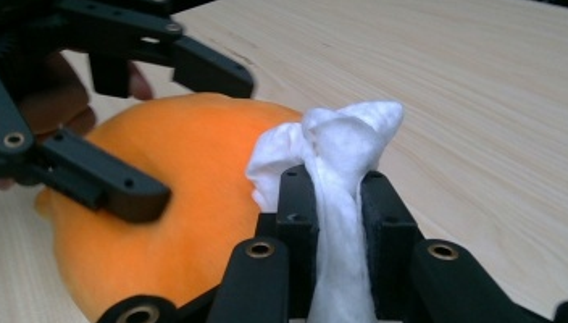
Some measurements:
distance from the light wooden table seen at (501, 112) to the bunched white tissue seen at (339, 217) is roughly 0.247 meters
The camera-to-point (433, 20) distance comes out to 0.405 meters.
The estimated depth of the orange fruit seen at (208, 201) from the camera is 0.098 meters.
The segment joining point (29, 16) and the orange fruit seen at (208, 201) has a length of 0.119 meters.
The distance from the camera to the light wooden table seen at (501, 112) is 0.269 meters.
